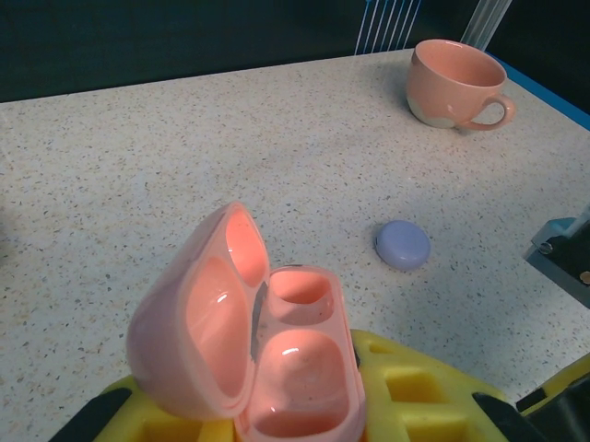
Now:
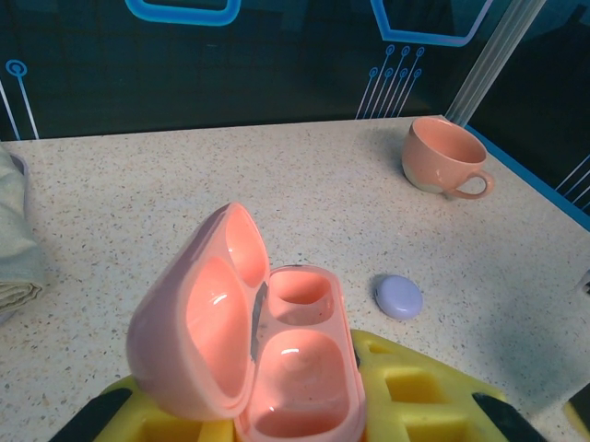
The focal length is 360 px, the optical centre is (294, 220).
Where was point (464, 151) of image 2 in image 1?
[478, 73]
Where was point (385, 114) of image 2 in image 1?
[389, 47]
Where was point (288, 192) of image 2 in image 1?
[275, 139]
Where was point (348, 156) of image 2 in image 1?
[345, 95]
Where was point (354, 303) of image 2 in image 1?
[351, 255]
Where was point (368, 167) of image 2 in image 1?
[368, 105]
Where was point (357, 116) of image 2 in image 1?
[355, 52]
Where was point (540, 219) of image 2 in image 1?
[572, 149]
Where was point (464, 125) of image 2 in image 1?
[481, 53]
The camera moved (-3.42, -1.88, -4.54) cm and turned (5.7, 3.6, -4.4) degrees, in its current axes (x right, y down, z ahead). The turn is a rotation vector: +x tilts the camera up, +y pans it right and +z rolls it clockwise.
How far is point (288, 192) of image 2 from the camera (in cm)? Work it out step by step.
In image 1: (275, 139)
Lens distortion: small
Corrected for the turn = (275, 139) rotated by (-5.7, -3.6, 4.4) degrees = (258, 174)
Disparity in x = 258 - 288 = -30 px
Pixels from centre = 258 - 294 = -36 px
Depth = (focal length × move right - pixels from centre × move ahead) / disparity = (360 × (-3.42) - (-36) × (-4.54)) / (-30) = (-1231.2 - 163.44) / (-30) = -1394.64 / (-30) = 46.5 cm
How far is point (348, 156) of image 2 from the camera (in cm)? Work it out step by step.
In image 1: (345, 95)
Lens distortion: small
Corrected for the turn = (345, 95) rotated by (-5.7, -3.6, 4.4) degrees = (329, 138)
Disparity in x = 329 - 348 = -19 px
Pixels from centre = 329 - 294 = 35 px
Depth = (focal length × move right - pixels from centre × move ahead) / disparity = (360 × (-3.42) - 35 × (-4.54)) / (-19) = (-1231.2 - (-158.9)) / (-19) = -1072.3 / (-19) = 56.4 cm
